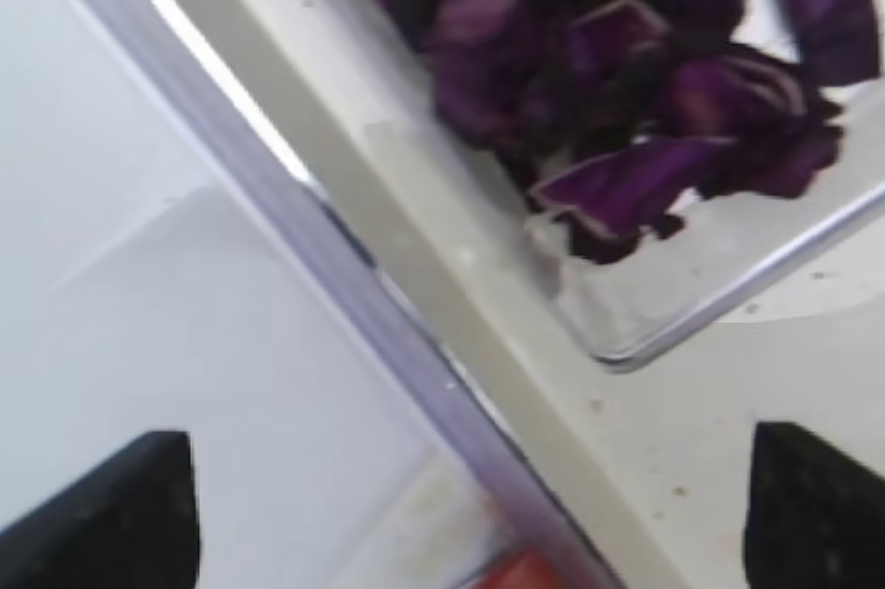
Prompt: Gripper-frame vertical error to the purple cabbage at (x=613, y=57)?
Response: 0.05 m up

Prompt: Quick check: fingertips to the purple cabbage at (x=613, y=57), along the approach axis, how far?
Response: ~0.08 m

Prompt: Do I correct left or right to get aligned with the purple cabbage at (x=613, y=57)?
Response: right

